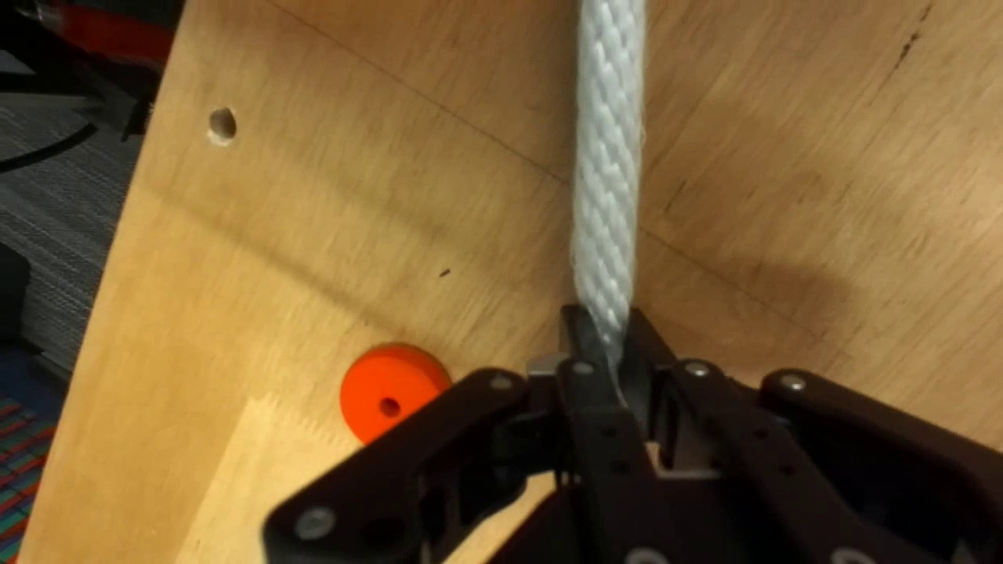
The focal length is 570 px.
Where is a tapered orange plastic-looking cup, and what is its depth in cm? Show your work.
Position in the image: (395, 381)
Edges: (343, 415), (430, 355)
Apparent size = √((430 - 343)² + (415 - 355)²) = 106 px
Physical size ≈ 3.8 cm
Depth = focal length × physical size / apparent size = 570 × 3.8 / 106 = 20.4 cm
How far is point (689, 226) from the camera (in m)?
0.17
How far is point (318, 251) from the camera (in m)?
0.19
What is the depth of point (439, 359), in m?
0.20
